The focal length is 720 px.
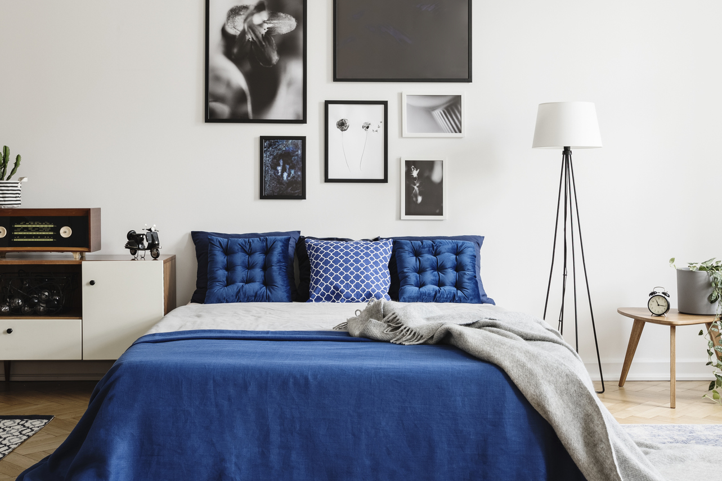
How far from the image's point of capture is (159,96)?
429cm

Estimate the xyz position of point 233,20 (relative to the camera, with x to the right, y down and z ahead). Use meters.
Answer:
(-0.77, -1.34, 4.27)

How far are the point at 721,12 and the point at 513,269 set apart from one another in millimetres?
2038

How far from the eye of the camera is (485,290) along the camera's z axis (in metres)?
4.48

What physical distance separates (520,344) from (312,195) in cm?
199

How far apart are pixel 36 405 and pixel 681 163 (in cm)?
400

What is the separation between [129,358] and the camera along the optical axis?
265 cm

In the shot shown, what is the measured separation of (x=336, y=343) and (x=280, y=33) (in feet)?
7.18

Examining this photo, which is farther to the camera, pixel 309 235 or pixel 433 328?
pixel 309 235

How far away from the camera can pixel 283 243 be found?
164 inches

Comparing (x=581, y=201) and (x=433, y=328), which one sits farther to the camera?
(x=581, y=201)

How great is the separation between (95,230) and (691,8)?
3.84 meters

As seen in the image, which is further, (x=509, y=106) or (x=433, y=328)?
(x=509, y=106)

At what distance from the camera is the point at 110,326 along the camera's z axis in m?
3.90

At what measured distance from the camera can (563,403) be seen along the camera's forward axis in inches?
101

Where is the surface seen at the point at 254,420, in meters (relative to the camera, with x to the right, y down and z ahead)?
(-0.37, 0.62, 2.55)

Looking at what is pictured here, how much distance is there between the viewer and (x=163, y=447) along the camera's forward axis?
2.53 metres

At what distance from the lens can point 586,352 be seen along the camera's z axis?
4491mm

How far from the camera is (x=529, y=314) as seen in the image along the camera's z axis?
4.09 meters

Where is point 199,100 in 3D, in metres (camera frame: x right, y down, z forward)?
(-0.98, -0.85, 4.30)

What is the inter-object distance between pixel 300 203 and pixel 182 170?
0.74 m
